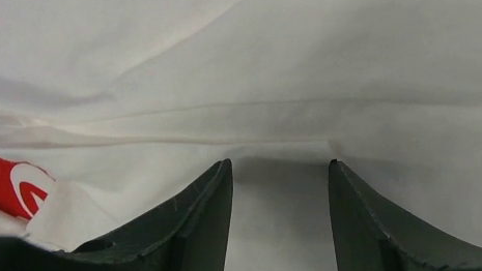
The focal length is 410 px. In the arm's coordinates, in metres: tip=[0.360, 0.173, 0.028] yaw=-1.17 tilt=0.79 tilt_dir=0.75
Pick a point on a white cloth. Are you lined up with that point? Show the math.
White cloth: at (427, 52)
Where the gripper would land if lowered vertically: (293, 162)
Gap right in the picture ~ 0.049 m
Gap up in the picture ~ 0.044 m
Picture right, in the arm's axes = (cos(yaw), sin(yaw)) = (cos(-1.17), sin(-1.17)) = (0.390, -0.921)
Picture up, in the arm's axes = (-sin(yaw), cos(yaw)) = (0.921, 0.390)
Move = gap right * picture right + gap up * picture up = 0.049 * (0.390, -0.921) + 0.044 * (0.921, 0.390) = (0.060, -0.028) m
Goal = tip + move = (0.360, 0.173) + (0.060, -0.028) = (0.420, 0.145) m
Distance to move = sqrt(0.060**2 + (-0.028)**2) = 0.066 m
Lined up (within 0.02 m)? 0.066 >= 0.02, so no
